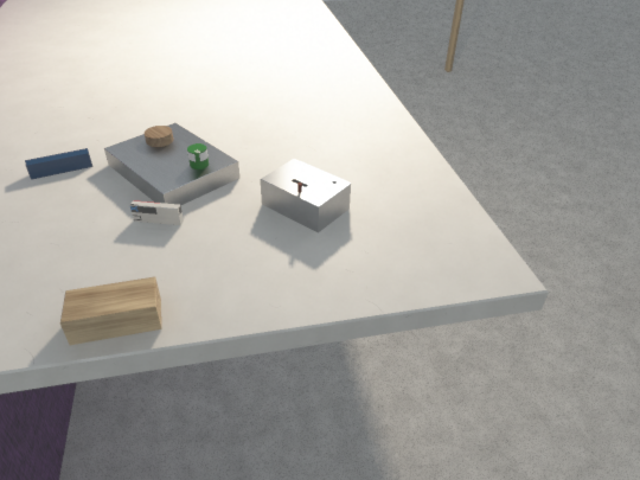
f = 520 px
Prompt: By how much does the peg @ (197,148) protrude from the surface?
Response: About 24 millimeters.

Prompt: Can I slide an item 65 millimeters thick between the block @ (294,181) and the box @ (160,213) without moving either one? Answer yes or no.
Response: Yes.

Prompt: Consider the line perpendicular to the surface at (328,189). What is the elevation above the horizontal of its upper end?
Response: About 88 degrees.

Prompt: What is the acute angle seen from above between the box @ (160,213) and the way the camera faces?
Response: About 84 degrees.

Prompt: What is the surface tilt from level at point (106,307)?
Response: About 0 degrees.

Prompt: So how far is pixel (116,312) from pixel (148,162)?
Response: About 270 millimeters.

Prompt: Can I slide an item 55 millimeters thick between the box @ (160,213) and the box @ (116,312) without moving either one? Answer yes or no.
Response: Yes.

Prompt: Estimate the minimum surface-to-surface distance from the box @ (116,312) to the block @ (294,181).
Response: About 185 millimeters.

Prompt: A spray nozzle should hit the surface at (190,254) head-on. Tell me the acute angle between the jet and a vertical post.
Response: About 0 degrees.

